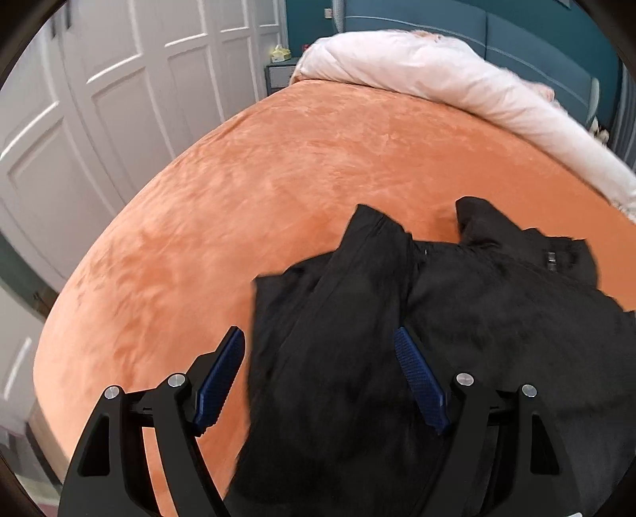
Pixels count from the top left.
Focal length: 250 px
I need to know which is nearer the camera, pixel [244, 120] or pixel [284, 263]. pixel [284, 263]
Estimate the camera's range to pixel [111, 237]. Measure in cm. Number only. 25.9
hey which is further back, pixel [374, 179] or pixel [184, 236] pixel [374, 179]
Which one is farther, camera-wise: pixel [322, 131] or pixel [240, 166]? pixel [322, 131]
Pixel [322, 131] and pixel [111, 237]: distance? Measure in cm. Number only. 40.0
How far apart, point to point, are pixel [244, 120] and pixel [240, 166]? Measure in cm. Number only. 20.3
Pixel [184, 236] is how far from pixel [284, 263]? Measure in cm. Number only. 12.9
